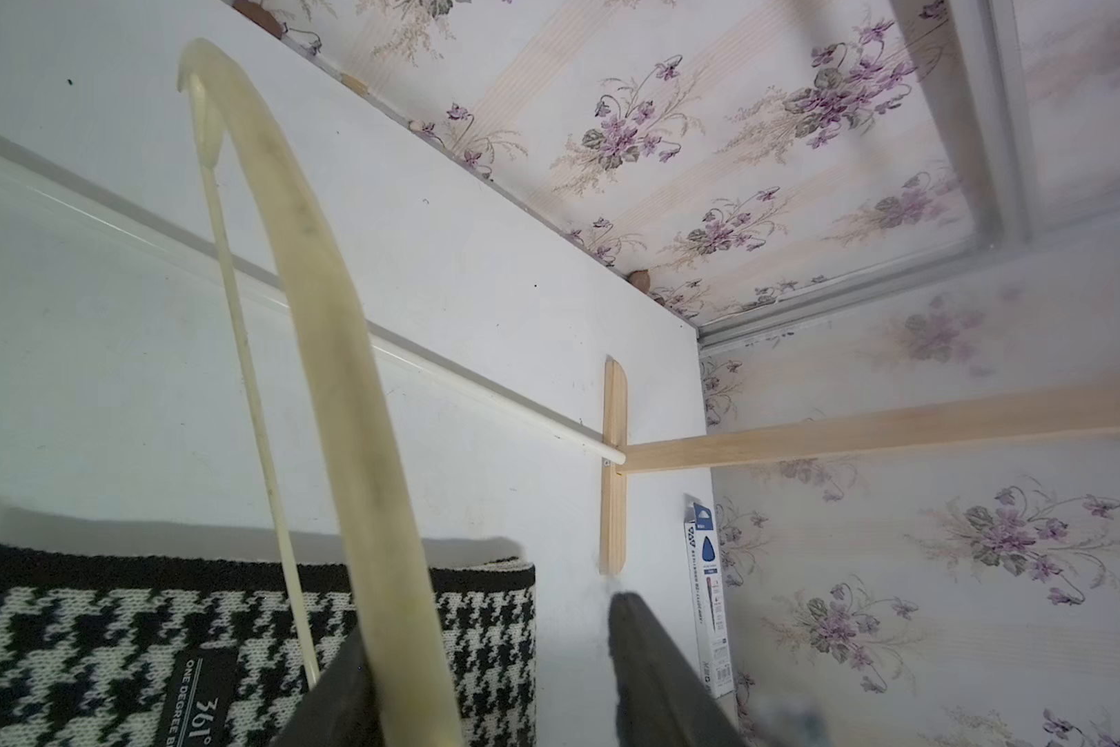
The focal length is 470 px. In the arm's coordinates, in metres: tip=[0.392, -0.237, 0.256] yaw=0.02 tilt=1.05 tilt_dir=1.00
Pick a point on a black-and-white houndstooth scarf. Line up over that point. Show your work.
Black-and-white houndstooth scarf: at (50, 643)
Where the gripper would land: (220, 561)
Offset right in the picture ~ -0.061 m
Offset up in the picture ~ -0.029 m
Picture right, in the arm's axes = (cos(yaw), sin(yaw)) = (cos(0.02), sin(0.02)) = (1.000, 0.020)
Picture up, in the arm's axes = (-sin(yaw), cos(yaw)) = (-0.020, 1.000)
Move = offset right * picture right + offset up * picture up = -0.061 * (1.000, 0.020) + (-0.029) * (-0.020, 1.000) = (-0.060, -0.030) m
Target = tip + move = (0.392, -0.237) + (-0.060, -0.030) = (0.332, -0.267) m
Distance to move = sqrt((-0.060)**2 + (-0.030)**2) = 0.067 m
Already lined up (within 0.02 m)? 0.067 >= 0.02, so no
